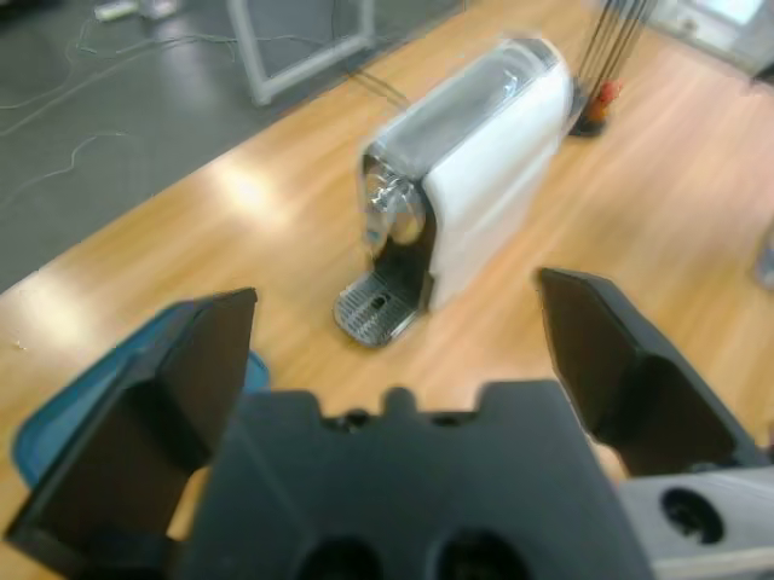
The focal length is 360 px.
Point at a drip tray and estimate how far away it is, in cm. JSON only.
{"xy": [369, 311], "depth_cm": 42.1}
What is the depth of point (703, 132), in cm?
61.2
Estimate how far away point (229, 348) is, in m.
0.098
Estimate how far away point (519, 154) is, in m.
0.315
